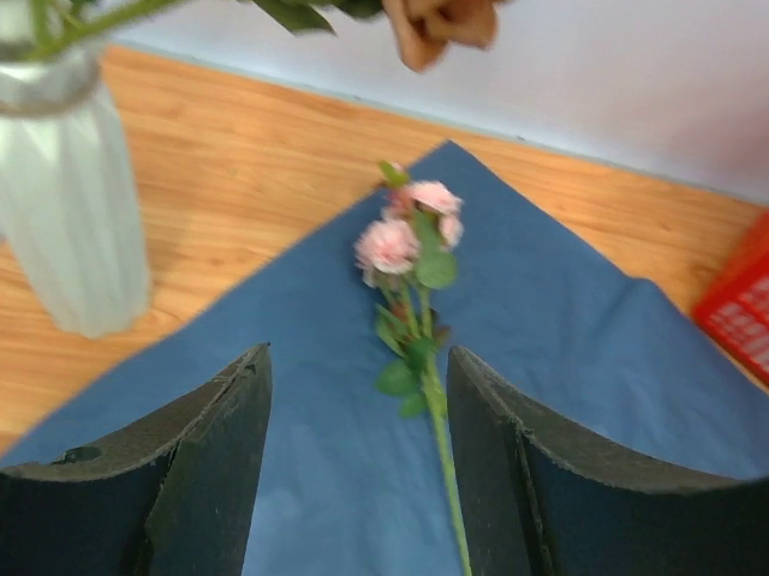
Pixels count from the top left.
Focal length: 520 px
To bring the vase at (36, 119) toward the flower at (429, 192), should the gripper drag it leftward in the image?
No.
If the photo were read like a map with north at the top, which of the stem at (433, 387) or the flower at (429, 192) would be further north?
The flower.
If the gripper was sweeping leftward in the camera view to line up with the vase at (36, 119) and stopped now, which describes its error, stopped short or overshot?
Stopped short.
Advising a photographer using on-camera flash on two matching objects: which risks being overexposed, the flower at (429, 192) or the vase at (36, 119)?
The vase.
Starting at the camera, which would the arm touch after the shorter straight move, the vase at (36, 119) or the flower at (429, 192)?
The vase.
